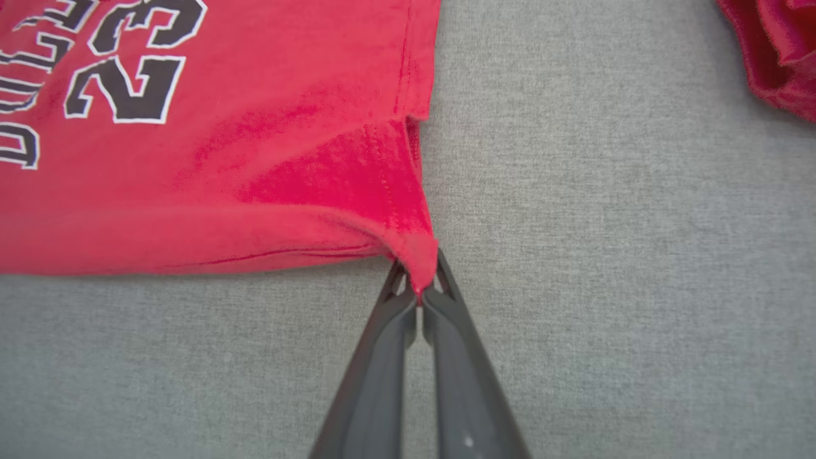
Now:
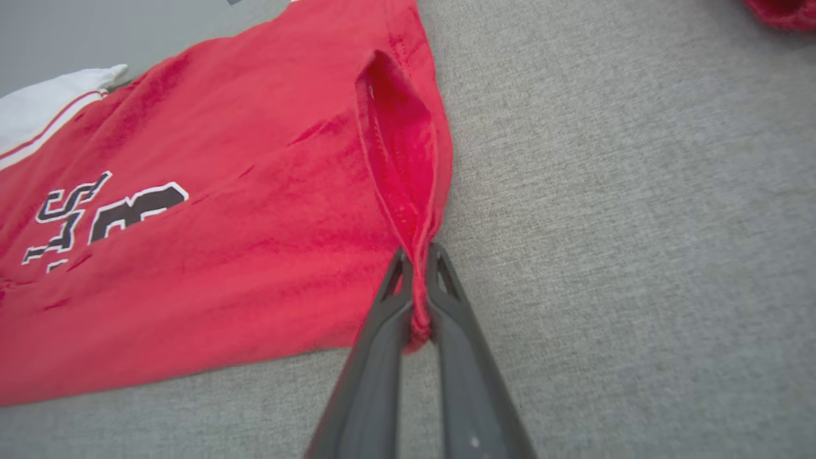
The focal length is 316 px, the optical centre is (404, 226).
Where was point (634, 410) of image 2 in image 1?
[540, 353]
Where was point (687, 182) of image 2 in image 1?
[639, 200]
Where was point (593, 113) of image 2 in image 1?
[590, 120]
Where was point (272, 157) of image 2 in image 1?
[296, 69]
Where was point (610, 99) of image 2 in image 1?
[607, 112]
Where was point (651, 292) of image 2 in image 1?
[581, 275]
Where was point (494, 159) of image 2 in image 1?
[497, 134]
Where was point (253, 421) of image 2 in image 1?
[235, 299]
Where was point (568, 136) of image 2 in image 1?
[563, 133]
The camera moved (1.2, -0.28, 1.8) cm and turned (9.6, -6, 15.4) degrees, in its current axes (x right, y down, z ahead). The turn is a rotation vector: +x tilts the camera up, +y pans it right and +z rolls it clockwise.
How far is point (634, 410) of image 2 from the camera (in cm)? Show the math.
Same point in image 1: (540, 353)
Lens distortion: too large to triangulate
Depth by eye ≈ 9.0 cm
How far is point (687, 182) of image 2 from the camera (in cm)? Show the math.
Same point in image 1: (639, 200)
Lens distortion: too large to triangulate
Depth by eye ≈ 10.7 cm
